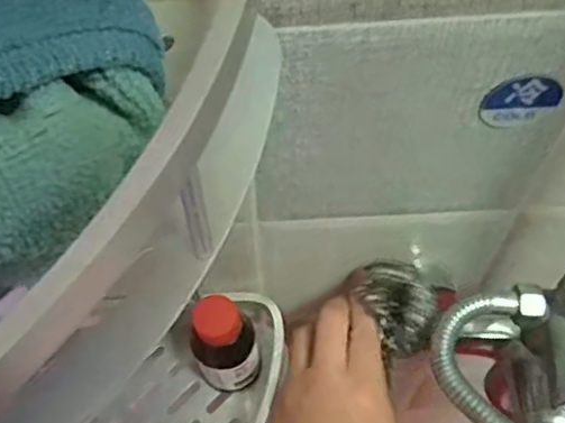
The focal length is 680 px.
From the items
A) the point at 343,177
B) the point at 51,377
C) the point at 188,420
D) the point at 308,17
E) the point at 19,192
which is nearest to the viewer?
the point at 19,192

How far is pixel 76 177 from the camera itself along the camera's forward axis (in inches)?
6.23

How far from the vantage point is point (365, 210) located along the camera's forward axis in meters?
0.385

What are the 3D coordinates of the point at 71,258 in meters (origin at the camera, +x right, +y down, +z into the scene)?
(-0.043, 0.010, 0.134)

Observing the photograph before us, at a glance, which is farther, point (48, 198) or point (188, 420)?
point (188, 420)

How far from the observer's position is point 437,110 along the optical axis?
31.6 centimetres

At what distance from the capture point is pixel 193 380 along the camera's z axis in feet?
1.603

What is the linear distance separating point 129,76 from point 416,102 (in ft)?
0.525

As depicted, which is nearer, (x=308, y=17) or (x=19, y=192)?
(x=19, y=192)

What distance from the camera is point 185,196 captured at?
0.621ft

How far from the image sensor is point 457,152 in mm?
344

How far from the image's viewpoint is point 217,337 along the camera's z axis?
1.347ft

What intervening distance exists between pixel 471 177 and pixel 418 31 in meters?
0.119

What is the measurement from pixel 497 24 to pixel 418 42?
0.030 meters

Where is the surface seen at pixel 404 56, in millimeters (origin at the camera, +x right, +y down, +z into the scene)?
(50, -63, 284)

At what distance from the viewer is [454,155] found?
0.347 m

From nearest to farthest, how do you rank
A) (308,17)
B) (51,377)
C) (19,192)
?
(19,192) → (51,377) → (308,17)

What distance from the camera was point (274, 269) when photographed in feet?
1.521

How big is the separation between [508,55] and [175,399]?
1.072 ft

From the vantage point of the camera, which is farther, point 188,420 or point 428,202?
point 188,420

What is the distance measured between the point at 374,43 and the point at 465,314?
6.95 inches

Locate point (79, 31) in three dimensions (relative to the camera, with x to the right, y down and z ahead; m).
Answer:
(-0.054, -0.047, 0.178)
